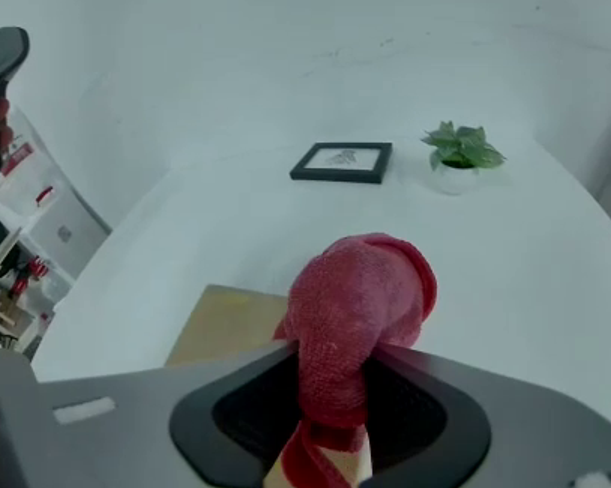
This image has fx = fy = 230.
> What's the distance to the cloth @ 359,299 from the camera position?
89 mm
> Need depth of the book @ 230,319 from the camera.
173 mm
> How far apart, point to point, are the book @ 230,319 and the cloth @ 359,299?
122 mm
